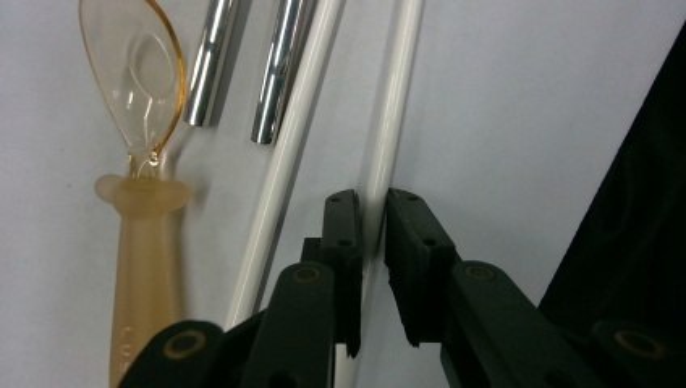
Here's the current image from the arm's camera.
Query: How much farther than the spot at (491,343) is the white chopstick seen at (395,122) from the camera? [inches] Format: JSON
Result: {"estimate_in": 2}
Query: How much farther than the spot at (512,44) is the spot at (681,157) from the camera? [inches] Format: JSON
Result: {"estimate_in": 1}
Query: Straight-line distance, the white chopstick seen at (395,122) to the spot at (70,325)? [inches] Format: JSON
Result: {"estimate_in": 5}
